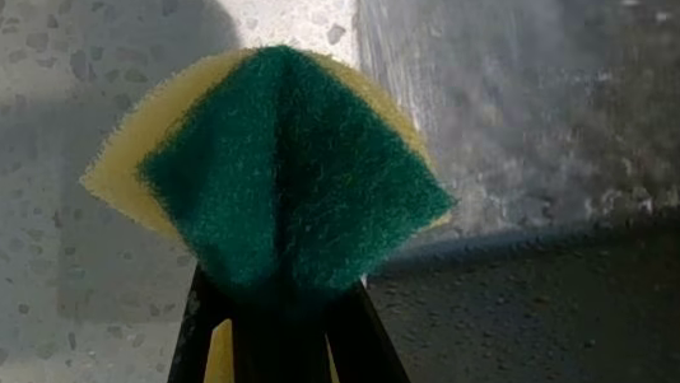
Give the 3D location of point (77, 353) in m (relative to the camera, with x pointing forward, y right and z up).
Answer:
(0.176, -0.059, -0.036)

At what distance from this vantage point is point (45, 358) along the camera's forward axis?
0.569 feet

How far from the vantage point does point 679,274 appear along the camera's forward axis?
0.43 m

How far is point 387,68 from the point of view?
42.4 centimetres

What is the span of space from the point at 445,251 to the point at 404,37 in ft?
0.37

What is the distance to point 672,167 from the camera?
50.2cm

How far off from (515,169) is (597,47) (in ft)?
0.25

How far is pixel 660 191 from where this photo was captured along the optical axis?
0.50 meters

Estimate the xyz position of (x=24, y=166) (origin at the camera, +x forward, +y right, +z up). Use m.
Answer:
(0.165, -0.066, 0.006)

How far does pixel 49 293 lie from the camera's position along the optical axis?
0.17 metres

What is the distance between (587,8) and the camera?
0.47m

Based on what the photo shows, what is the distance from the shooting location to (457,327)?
378mm

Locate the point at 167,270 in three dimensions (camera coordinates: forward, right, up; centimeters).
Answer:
(18.0, -3.9, -1.7)

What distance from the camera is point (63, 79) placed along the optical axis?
16.5cm
